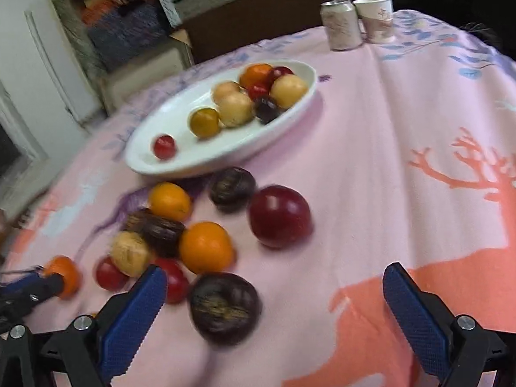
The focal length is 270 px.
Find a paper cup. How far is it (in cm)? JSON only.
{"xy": [376, 19], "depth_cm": 37.3}
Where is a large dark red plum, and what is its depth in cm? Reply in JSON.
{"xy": [278, 217], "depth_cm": 16.0}
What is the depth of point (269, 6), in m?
0.999
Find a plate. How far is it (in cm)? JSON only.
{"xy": [169, 123], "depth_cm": 37.6}
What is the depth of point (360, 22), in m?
0.432
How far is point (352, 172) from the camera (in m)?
0.202
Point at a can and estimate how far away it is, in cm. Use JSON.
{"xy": [340, 26], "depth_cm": 39.2}
